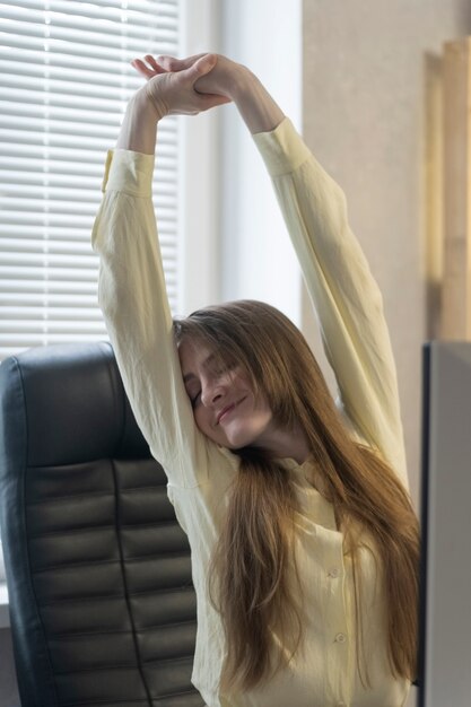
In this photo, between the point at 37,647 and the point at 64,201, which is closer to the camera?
the point at 37,647

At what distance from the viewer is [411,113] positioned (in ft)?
7.73

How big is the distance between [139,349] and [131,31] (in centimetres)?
114

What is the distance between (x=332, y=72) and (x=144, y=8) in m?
0.46

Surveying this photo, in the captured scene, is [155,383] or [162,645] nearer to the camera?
[155,383]

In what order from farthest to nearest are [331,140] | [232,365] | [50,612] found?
[331,140] > [50,612] > [232,365]

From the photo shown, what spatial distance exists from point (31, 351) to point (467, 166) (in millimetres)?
1096

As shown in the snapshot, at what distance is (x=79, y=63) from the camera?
2.22m

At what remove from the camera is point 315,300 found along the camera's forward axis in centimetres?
151

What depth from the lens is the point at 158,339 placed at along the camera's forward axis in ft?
4.55

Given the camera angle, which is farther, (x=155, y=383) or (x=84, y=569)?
(x=84, y=569)

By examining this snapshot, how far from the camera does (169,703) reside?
5.53ft

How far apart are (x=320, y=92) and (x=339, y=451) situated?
3.35 ft

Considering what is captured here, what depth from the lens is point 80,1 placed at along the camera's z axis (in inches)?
87.7

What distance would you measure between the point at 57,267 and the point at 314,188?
0.89 m

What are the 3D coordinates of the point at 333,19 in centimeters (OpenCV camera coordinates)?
(20, -69, 218)

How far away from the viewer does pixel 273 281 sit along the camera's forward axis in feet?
7.34

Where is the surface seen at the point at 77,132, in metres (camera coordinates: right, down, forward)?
(-0.33, -0.47, 2.23)

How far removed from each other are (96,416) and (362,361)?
443 mm

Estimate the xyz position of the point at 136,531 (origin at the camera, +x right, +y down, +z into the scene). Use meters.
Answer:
(-0.16, 0.29, 1.75)

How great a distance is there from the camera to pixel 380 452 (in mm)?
1502

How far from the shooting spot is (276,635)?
131 centimetres

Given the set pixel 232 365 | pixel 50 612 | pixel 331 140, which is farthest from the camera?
pixel 331 140
